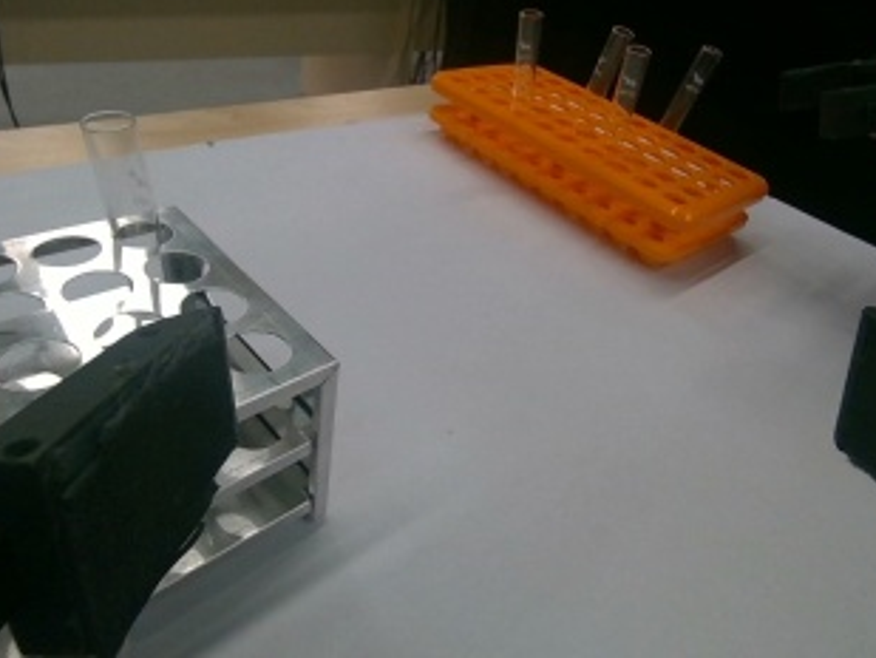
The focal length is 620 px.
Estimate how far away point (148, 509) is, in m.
0.068
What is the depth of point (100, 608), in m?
0.060
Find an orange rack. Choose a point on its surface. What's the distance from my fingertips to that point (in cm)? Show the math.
Where the fingertips would meet: at (526, 352), depth ≈ 11.2 cm
Orange rack: at (653, 191), depth ≈ 38.3 cm
Ahead = object depth − fingertip depth = 38.3 − 11.2 = 27.1 cm
Right of the fingertips ≈ 10.5 cm
Down from the fingertips ≈ -8.5 cm
Distance = √(ahead² + right² + down²) = √(27.1² + 10.5² + (-8.5)²) = 30.3 cm
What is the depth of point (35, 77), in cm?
147.7
